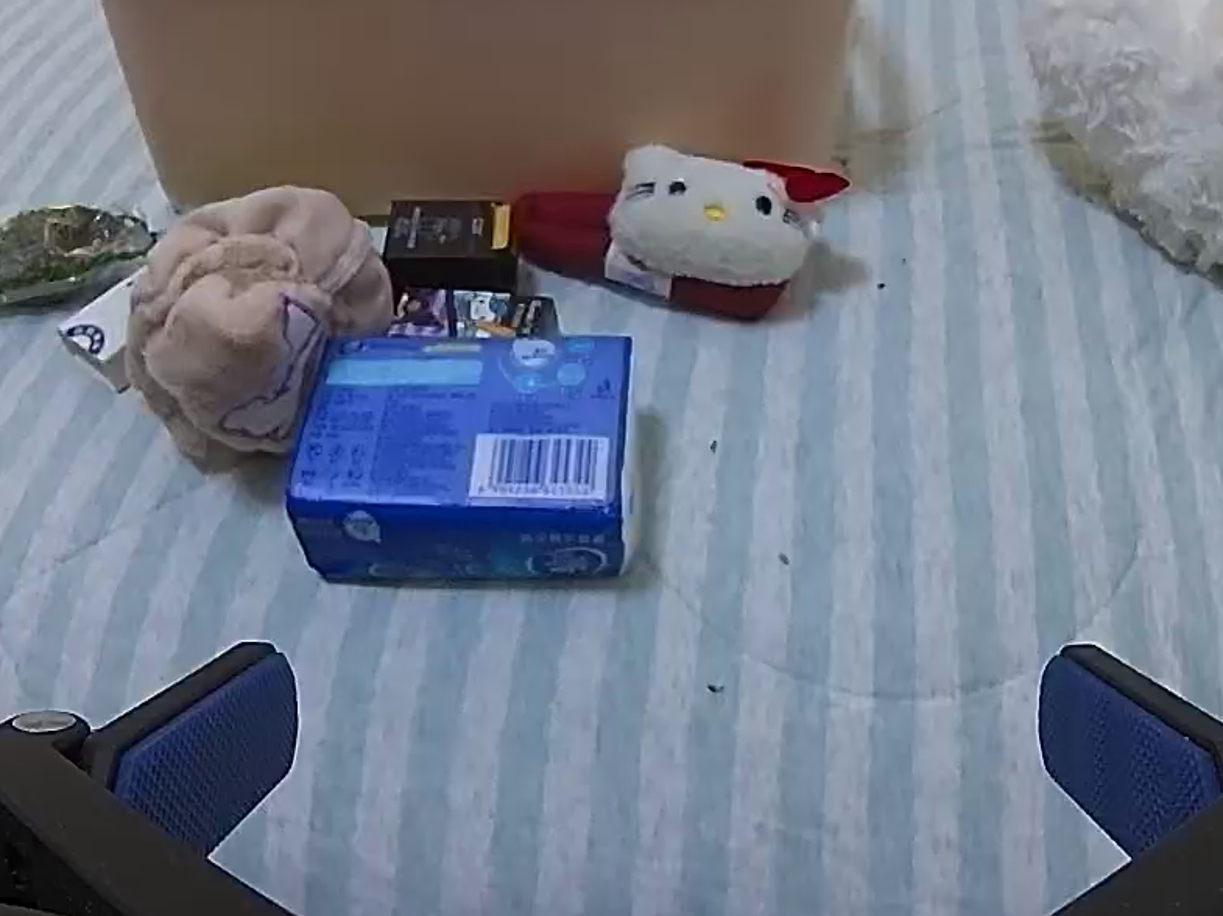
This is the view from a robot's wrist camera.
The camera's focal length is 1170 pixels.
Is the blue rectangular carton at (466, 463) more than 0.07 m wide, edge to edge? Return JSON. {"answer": true}
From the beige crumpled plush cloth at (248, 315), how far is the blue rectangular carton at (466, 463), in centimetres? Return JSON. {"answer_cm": 7}
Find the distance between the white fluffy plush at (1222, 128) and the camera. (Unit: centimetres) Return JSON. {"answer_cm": 40}
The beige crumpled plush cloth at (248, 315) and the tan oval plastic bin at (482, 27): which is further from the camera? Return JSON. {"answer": "tan oval plastic bin"}
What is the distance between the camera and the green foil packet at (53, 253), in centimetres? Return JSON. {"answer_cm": 40}
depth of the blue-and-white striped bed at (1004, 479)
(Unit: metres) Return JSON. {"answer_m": 0.36}
